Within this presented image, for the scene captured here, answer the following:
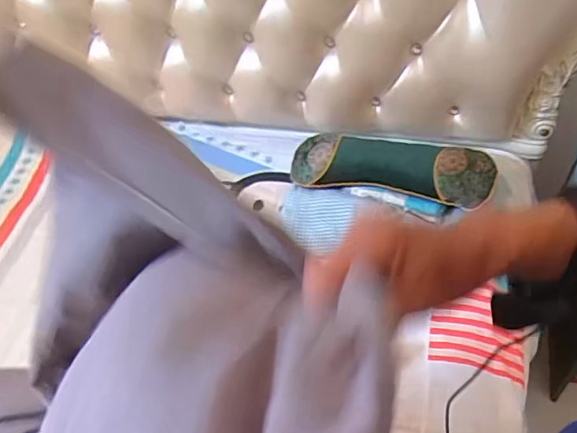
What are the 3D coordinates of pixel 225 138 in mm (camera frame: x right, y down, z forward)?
(-142, -188, 1359)

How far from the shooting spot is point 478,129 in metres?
1.191

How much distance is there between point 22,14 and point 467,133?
100.2 cm

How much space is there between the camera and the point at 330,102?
1.236 m

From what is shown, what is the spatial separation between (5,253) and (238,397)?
1110mm

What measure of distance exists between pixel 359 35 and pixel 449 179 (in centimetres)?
35.3

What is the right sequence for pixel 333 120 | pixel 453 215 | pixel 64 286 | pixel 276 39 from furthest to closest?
pixel 333 120, pixel 276 39, pixel 453 215, pixel 64 286

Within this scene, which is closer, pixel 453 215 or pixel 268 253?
pixel 268 253

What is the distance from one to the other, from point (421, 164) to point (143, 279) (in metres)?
0.834

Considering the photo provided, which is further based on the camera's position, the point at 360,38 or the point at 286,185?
the point at 286,185

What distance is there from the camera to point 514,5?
1003 millimetres

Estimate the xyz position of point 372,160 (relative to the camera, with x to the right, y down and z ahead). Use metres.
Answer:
(0.190, -0.119, 1.105)

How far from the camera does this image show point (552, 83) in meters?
1.049

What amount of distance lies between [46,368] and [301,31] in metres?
0.879

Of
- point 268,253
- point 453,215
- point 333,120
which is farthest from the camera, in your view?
point 333,120

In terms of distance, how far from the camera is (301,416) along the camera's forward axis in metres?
0.174

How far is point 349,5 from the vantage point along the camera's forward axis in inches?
43.30

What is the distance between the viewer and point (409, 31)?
109.6cm

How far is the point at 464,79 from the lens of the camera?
114.8cm

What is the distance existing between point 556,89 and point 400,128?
374mm

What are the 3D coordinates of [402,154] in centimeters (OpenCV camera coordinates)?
(25.2, -13.1, 108.8)

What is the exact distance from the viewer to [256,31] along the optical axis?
115.5 centimetres
